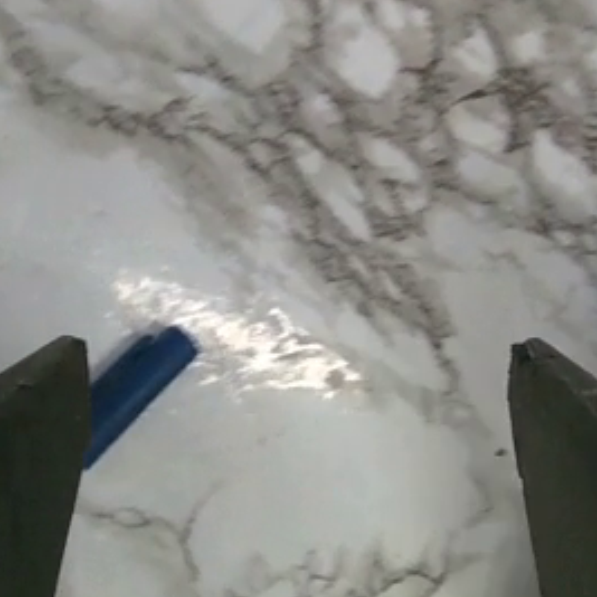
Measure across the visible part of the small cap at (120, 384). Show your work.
Real size ≈ 1.4 cm
Edges: (105, 368), (144, 408)
Size in the image = √((144 - 105)² + (408 - 368)²) = 56 px
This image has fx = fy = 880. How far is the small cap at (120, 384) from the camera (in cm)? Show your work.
Depth = focal length × real size / size in the image = 880 × 1.4 / 56 = 22.0 cm
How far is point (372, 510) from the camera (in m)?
0.272
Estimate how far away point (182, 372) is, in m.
0.233
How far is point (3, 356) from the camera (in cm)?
21.4
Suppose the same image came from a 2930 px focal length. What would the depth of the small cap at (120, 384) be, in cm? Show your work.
Depth = focal length × real size / size in the image = 2930 × 1.4 / 56 = 73.2 cm
